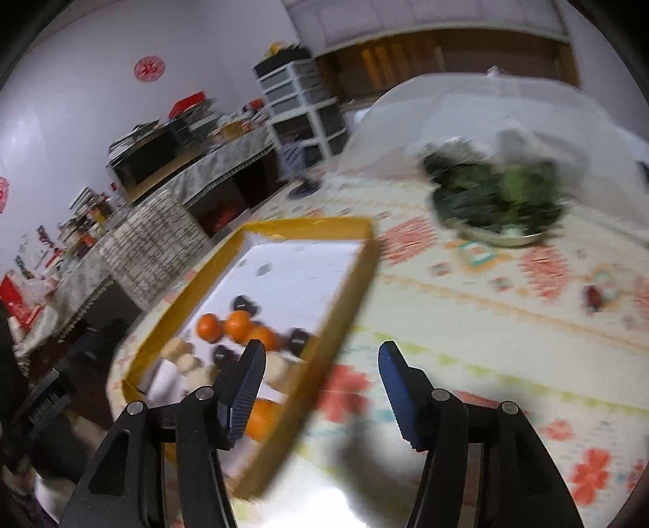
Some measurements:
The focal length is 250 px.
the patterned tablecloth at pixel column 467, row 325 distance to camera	19.4 cm
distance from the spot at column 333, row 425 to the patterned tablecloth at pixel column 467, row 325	14.4 cm
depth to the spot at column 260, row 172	159.6 cm
